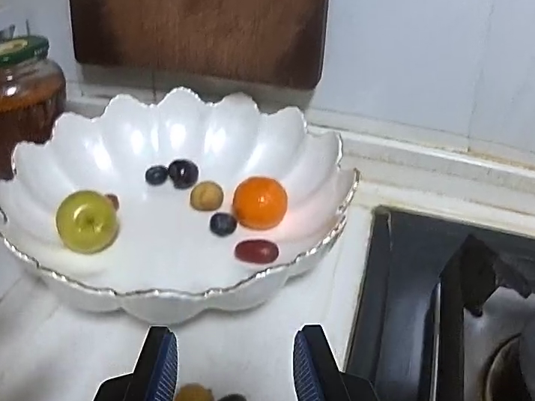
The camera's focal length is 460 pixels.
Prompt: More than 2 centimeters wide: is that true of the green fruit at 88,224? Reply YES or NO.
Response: YES

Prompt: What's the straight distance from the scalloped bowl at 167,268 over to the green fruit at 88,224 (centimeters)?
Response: 6.9 centimeters

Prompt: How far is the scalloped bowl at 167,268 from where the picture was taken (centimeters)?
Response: 34.5 centimeters

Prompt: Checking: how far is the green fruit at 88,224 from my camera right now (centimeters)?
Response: 33.4 centimeters

